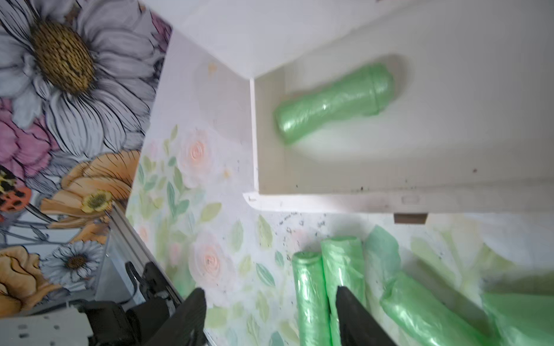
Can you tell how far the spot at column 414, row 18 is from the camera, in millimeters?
195 millimeters
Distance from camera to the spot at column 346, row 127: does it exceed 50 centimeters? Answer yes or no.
No
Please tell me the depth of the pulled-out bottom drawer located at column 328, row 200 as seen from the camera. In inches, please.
6.0 inches
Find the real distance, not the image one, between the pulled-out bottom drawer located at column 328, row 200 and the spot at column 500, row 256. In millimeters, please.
142 millimeters
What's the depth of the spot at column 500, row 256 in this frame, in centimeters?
16.0 centimeters
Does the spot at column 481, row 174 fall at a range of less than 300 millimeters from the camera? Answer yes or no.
Yes
